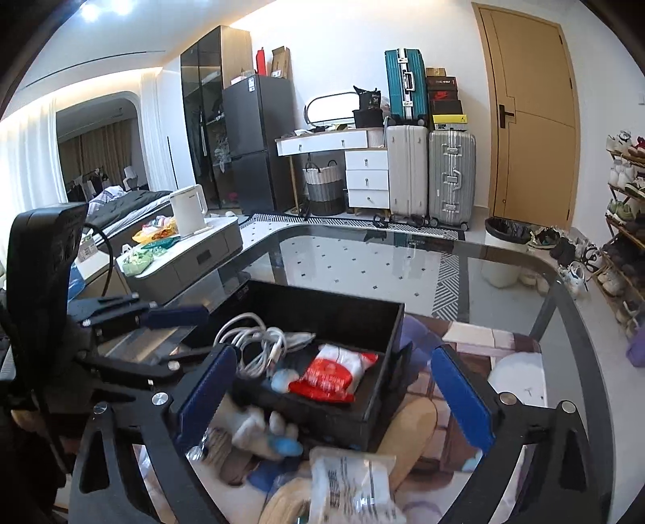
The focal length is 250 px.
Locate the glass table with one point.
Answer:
(383,262)

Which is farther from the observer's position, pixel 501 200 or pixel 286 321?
pixel 501 200

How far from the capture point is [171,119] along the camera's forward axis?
7.267 feet

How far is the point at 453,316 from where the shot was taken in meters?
0.310

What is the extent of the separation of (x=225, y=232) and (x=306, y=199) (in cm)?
149.3

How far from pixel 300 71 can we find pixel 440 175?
1.754 meters

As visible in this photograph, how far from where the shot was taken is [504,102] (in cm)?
127.6

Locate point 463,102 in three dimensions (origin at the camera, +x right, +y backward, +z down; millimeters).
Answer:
(1073, -1459, -1477)

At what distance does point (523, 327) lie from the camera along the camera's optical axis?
0.268 m

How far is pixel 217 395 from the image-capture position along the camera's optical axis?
83 mm

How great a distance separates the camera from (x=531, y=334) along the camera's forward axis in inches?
9.89

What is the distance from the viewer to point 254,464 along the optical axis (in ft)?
0.517

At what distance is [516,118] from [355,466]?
94.43 inches

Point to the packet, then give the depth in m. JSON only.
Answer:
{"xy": [335, 373], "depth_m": 0.213}

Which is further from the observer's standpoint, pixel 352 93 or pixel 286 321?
pixel 352 93

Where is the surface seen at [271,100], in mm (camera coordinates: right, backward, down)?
(-591, -1809, -1664)

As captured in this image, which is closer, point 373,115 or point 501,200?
point 373,115

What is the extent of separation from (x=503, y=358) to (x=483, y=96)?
7.250 feet

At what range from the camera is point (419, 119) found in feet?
4.651

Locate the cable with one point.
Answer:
[258,343]

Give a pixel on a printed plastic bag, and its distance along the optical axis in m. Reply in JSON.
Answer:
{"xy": [351, 476], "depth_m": 0.130}
